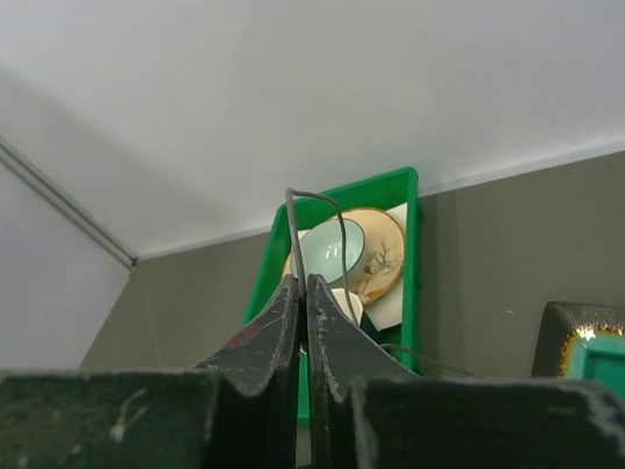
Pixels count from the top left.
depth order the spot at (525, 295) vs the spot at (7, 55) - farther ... The spot at (7, 55).
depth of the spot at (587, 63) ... 54.7 cm.
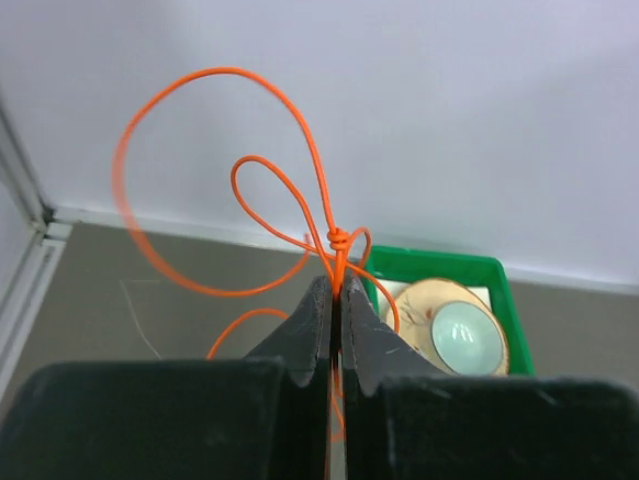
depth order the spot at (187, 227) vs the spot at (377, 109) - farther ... The spot at (187, 227).
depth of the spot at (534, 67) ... 47.0 cm.
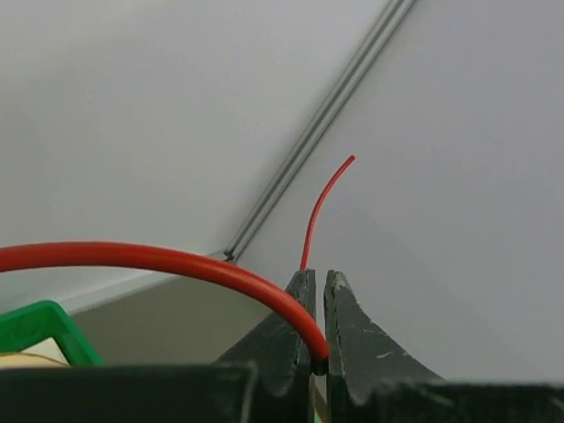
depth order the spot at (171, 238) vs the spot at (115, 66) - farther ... The spot at (171, 238).
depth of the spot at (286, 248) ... 104.0 cm.
